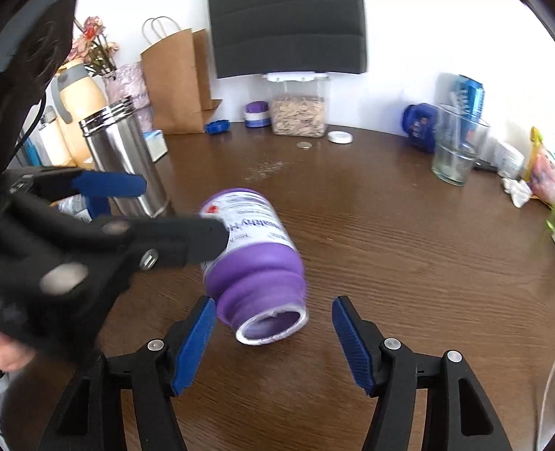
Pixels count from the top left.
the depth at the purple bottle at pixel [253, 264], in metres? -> The depth is 0.117 metres.
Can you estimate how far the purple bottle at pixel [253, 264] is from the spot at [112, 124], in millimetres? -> I'd say 185 millimetres.
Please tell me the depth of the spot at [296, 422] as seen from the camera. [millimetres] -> The spot at [296, 422] sits about 97 millimetres away.
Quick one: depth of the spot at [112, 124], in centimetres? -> The spot at [112, 124] sits about 15.6 centimetres away.
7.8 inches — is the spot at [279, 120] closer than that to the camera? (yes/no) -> No
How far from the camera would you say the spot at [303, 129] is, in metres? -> 0.382 metres.
